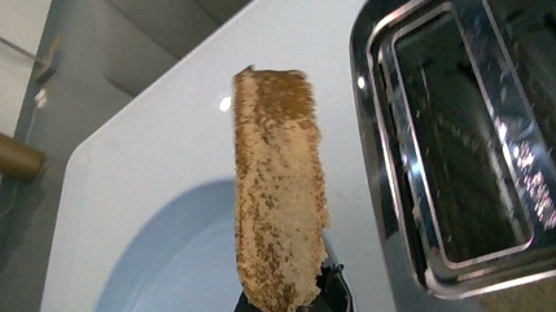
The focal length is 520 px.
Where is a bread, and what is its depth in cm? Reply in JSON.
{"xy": [280, 179], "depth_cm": 9.5}
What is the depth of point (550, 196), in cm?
20.7
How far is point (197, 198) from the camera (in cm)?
28.9
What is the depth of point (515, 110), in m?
0.231
